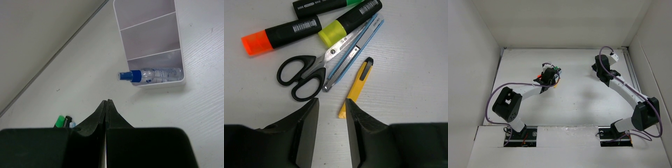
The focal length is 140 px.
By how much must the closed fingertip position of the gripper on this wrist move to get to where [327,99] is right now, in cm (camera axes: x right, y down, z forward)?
(-0.8, 0.4, 5.6)

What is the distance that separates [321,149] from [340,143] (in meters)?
0.03

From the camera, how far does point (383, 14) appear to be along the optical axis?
21.5 cm

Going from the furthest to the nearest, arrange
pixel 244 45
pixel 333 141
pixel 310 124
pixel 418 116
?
1. pixel 418 116
2. pixel 333 141
3. pixel 244 45
4. pixel 310 124

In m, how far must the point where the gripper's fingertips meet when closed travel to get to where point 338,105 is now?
0.06

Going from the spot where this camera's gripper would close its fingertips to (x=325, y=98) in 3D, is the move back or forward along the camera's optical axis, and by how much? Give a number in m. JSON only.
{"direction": "forward", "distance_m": 0.055}

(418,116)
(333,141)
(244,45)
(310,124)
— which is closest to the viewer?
(310,124)

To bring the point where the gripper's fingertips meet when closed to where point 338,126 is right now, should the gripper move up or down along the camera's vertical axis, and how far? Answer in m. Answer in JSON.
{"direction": "down", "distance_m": 0.045}

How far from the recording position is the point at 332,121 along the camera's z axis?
207mm

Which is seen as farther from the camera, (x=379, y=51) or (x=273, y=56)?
(x=379, y=51)

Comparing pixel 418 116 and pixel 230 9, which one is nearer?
pixel 230 9

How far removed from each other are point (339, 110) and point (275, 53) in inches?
4.93

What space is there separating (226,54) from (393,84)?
24.6 cm

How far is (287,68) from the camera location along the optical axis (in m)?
0.20

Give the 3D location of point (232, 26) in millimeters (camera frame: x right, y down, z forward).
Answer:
(-141, -81, 184)

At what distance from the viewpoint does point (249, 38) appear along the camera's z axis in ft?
0.57

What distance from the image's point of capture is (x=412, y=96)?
22.6 centimetres

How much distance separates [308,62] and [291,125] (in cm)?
13.3

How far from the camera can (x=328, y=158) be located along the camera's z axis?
20.8cm

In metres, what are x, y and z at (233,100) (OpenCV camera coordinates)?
(-0.142, 0.020, 0.186)

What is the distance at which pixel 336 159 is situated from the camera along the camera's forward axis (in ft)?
0.69

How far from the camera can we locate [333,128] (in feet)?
0.68

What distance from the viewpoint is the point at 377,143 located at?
0.04 metres

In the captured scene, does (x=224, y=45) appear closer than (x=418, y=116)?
Yes

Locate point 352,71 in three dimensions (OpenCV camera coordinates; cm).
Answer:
(2.4, -2.3, 21.0)

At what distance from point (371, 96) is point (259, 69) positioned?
0.17 m

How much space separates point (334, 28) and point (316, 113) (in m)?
0.12
